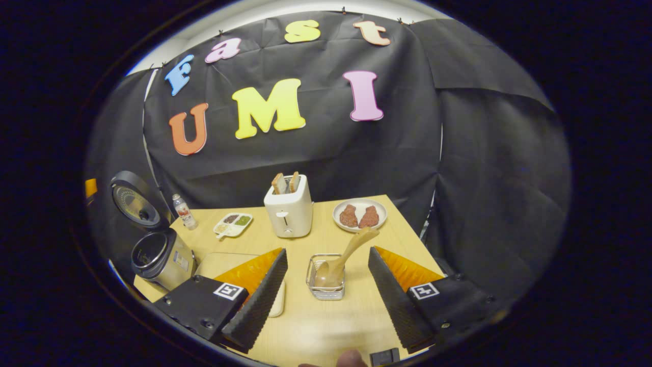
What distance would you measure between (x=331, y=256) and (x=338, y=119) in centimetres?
66.6

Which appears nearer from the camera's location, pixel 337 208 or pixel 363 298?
pixel 363 298

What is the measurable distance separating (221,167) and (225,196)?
0.618 ft

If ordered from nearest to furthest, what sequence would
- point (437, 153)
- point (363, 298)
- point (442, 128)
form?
1. point (363, 298)
2. point (442, 128)
3. point (437, 153)

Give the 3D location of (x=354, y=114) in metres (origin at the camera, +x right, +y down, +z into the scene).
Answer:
(0.133, -0.394, 0.719)

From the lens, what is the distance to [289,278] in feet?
1.198

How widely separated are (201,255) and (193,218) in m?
0.241

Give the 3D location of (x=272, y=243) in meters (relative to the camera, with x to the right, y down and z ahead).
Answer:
(-0.182, 0.218, 0.502)

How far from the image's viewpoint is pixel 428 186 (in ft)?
2.865

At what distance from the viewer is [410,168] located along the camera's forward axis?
832mm

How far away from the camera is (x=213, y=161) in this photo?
0.728m

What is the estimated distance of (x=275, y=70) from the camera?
60.8 cm

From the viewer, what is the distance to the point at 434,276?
0.256ft

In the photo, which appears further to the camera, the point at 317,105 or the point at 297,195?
the point at 317,105

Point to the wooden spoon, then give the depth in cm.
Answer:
(343, 257), 29.2 cm

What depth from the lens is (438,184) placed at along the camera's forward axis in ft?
2.724

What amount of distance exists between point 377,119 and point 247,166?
70.9 cm

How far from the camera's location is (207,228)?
58.4cm
